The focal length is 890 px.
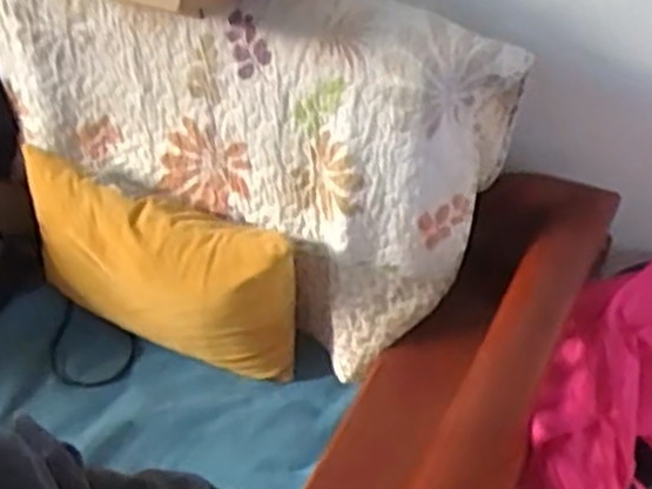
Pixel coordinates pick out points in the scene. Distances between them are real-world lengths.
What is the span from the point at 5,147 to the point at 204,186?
435mm

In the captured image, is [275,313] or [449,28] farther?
[275,313]

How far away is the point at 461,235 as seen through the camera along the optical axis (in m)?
1.243

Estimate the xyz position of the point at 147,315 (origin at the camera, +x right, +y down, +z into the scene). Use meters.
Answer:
(-0.289, 0.115, 1.436)

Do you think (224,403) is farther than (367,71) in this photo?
Yes

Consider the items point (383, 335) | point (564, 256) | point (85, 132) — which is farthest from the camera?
point (85, 132)

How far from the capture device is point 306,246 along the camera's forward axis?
1.367 meters

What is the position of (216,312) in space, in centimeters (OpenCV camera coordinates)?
(-16.6, 10.3, 134.6)

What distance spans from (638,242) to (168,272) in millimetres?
747

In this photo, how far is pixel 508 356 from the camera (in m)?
1.150

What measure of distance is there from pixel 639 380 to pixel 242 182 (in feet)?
2.125

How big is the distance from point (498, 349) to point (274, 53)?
1.661 feet

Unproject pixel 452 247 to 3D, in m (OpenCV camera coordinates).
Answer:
(0.179, 0.004, 1.255)

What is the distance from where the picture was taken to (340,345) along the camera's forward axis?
1.330 metres

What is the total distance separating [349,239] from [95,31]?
20.93 inches

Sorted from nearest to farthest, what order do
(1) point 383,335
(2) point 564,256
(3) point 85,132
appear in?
(2) point 564,256, (1) point 383,335, (3) point 85,132

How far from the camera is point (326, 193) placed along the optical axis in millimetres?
1278

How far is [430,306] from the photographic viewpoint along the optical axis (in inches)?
51.36

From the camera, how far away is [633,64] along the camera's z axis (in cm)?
125.1

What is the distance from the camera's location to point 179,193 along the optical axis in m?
1.451

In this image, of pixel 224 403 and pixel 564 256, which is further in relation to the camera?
pixel 224 403

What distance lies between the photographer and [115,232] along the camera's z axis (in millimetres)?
1376

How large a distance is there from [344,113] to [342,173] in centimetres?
8.5
